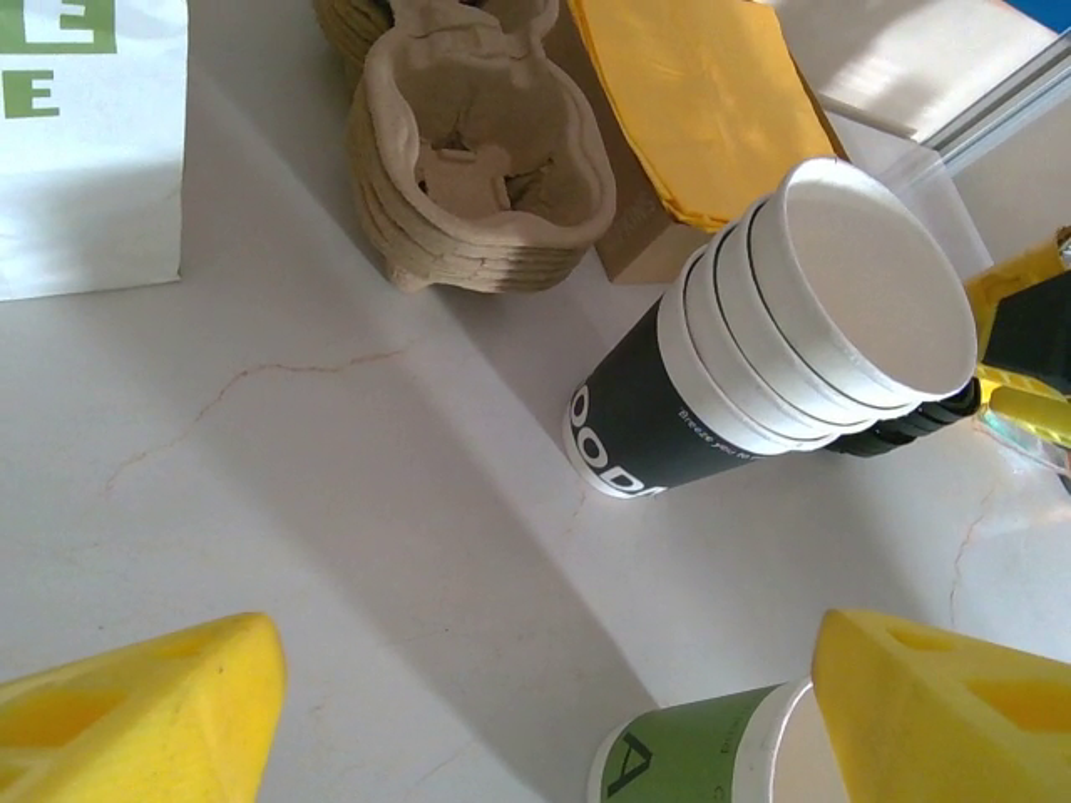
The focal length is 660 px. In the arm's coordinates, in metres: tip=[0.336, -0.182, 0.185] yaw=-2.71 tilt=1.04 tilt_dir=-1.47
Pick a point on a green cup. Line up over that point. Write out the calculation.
Green cup: pixel (753, 745)
Spot straight below the gripper: (308, 713)
Gap right in the picture ≈ 0.104 m
Gap up in the picture ≈ -0.011 m
Picture right, in the arm's axes = (cos(yaw), sin(yaw)) = (cos(-2.71), sin(-2.71)) = (-0.908, -0.418)
Picture up, in the arm's axes = (-sin(yaw), cos(yaw)) = (0.418, -0.908)
Move = gap right · picture right + gap up · picture up = 0.104 · (-0.908, -0.418) + (-0.011) · (0.418, -0.908) = (-0.099, -0.033) m
Target = tip + move = (0.336, -0.182) + (-0.099, -0.033) = (0.237, -0.215) m
Length of the move = √((-0.099)² + (-0.033)²) = 0.104 m
Lined up already (within 0.02 m)? 0.104 ≥ 0.02, so no
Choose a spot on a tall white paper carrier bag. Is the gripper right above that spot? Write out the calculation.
Tall white paper carrier bag: pixel (91, 67)
Spot straight below the gripper: (308, 713)
Gap right in the picture ≈ -0.097 m
Gap up in the picture ≈ 0.137 m
Picture right, in the arm's axes = (cos(yaw), sin(yaw)) = (cos(-2.71), sin(-2.71)) = (-0.908, -0.418)
Picture up, in the arm's axes = (-sin(yaw), cos(yaw)) = (0.418, -0.908)
Move = gap right · picture right + gap up · picture up = -0.097 · (-0.908, -0.418) + 0.137 · (0.418, -0.908) = (0.145, -0.084) m
Target = tip + move = (0.336, -0.182) + (0.145, -0.084) = (0.481, -0.266) m
Length of the move = √(0.145² + (-0.084)²) = 0.168 m
Lined up (within 0.02 m)? 0.168 ≥ 0.02, so no
